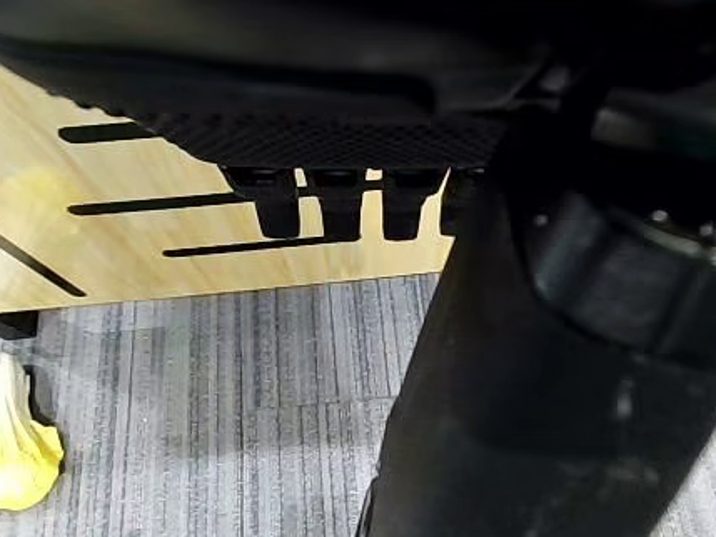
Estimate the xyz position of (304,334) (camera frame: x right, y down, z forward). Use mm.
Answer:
(-71, 90, 681)

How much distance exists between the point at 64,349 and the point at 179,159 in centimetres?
45.1

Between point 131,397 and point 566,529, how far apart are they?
27.08 inches

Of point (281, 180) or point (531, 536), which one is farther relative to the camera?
point (281, 180)

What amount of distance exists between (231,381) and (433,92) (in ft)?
2.11

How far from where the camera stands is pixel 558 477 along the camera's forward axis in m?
0.06

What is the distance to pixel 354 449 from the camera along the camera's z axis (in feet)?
2.04

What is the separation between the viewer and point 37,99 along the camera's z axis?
0.31 metres

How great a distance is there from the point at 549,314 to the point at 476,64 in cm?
3.1

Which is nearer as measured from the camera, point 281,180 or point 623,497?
point 623,497

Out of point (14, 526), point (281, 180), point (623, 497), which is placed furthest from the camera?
point (14, 526)

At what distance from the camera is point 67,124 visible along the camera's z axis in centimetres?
32.7

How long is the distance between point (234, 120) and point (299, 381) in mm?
606

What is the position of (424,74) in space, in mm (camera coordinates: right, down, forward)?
(8, -24, 63)

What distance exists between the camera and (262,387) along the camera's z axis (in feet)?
2.15

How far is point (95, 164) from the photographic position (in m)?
0.37

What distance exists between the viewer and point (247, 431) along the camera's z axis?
2.084 ft

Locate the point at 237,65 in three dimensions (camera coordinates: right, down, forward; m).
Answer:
(-0.014, -0.024, 0.064)

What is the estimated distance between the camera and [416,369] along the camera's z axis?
2.92 inches

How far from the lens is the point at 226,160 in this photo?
0.319 ft

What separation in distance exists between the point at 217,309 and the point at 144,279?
0.465ft

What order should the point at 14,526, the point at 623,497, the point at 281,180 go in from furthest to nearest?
the point at 14,526 > the point at 281,180 > the point at 623,497

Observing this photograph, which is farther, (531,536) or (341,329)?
(341,329)
